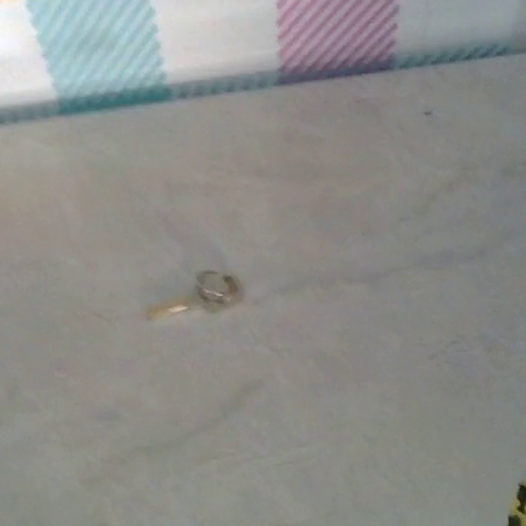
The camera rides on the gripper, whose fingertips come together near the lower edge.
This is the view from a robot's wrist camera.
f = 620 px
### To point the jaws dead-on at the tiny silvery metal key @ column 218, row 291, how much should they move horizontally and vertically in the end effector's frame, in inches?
0.5 to the right; 3.2 down

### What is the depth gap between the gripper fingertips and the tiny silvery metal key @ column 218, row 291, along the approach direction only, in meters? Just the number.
0.232

